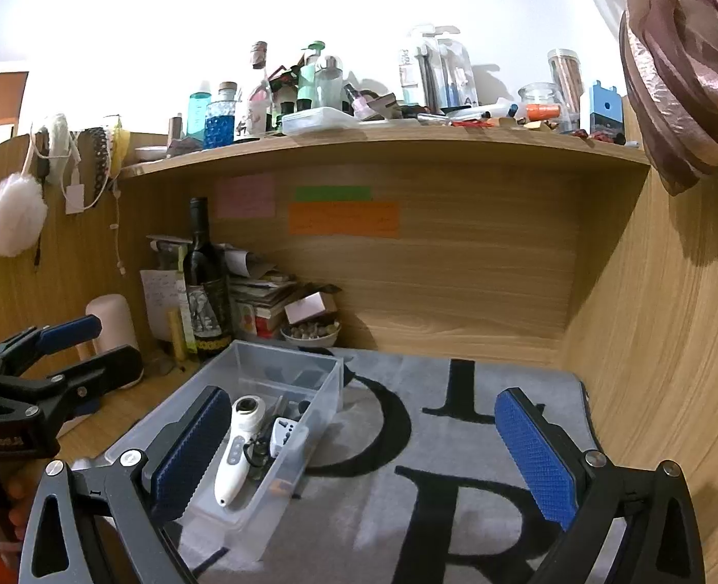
**How far is pixel (x=294, y=365) from me, looking through this camera?**
411 millimetres.

**Where along the depth axis is pixel (x=130, y=353), counting from the camera?**
126 millimetres.

**Need depth of pixel (x=614, y=377) from the camera.**
288 millimetres.

**pixel (x=456, y=559) further than 100 millimetres from cam**
Yes.

**Which is further into the scene, pixel (x=105, y=378) or pixel (x=151, y=425)?**
Pixel (x=151, y=425).

**Could you estimate how far pixel (x=244, y=299) is from the camera?**
525 millimetres.

**Quick check: how far is pixel (x=130, y=353) from pixel (x=614, y=377)?**
467 millimetres.

